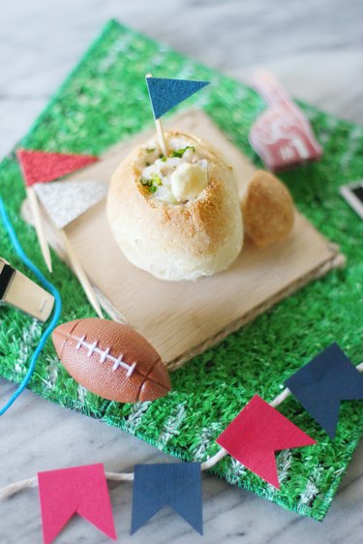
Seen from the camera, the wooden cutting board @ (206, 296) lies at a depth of 44.7 cm.
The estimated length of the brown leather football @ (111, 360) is 5.5 cm.
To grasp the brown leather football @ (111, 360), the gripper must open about 3.2 cm.
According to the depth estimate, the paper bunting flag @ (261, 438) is 41.5 cm from the camera.
